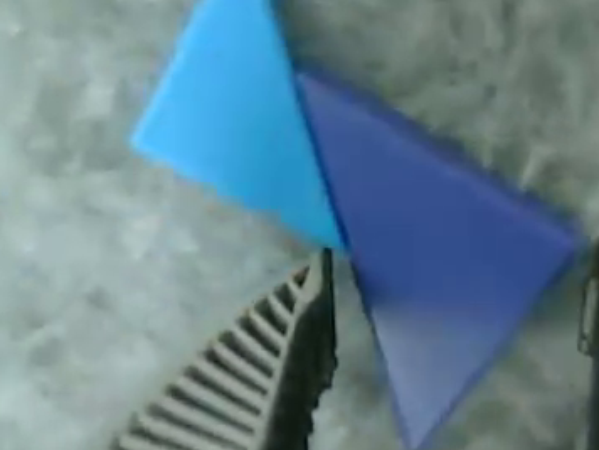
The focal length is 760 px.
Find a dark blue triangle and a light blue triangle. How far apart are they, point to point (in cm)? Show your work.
Dark blue triangle: at (433, 267), depth ~ 11.7 cm
Light blue triangle: at (231, 107), depth ~ 10.8 cm
Offset in the image plane ~ 3.7 cm
Depth offset = 11.7 - 10.8 = 0.9 cm
Straight-line distance = sqrt(offset in the image plane**2 + depth offset**2) = sqrt(3.7**2 + 0.9**2) = 3.8 cm
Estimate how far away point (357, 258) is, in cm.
11.6
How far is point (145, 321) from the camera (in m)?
0.125
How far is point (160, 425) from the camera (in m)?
0.087
